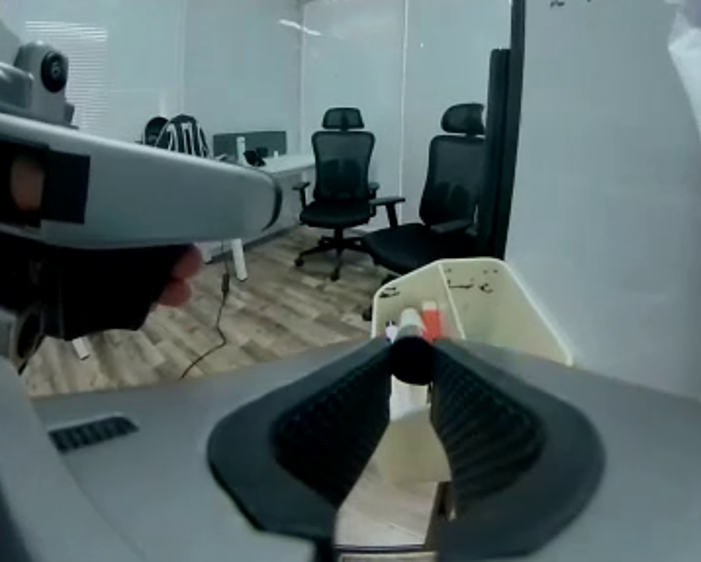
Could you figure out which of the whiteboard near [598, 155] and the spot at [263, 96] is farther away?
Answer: The spot at [263, 96].
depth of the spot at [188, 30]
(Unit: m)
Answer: Approximately 1.510 m.
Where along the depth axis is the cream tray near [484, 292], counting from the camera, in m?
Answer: Approximately 0.220 m.
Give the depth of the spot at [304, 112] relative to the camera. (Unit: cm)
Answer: Approximately 253.9 cm.
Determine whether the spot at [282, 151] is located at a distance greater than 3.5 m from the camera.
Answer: No.
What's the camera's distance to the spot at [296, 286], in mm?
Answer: Approximately 2052 mm.
